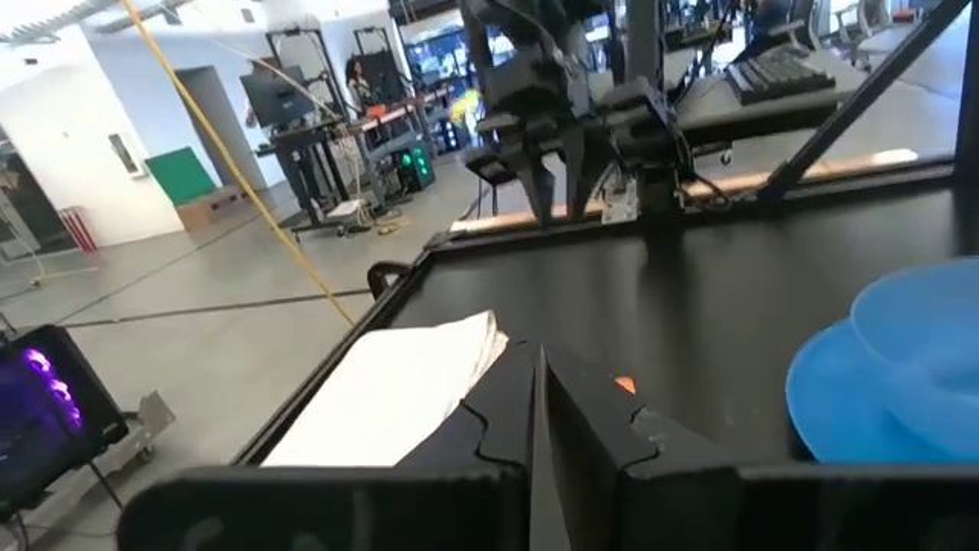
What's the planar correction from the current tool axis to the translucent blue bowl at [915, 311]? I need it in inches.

right by 11.1 and down by 3.2

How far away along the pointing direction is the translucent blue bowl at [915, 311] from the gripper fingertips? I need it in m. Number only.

0.217

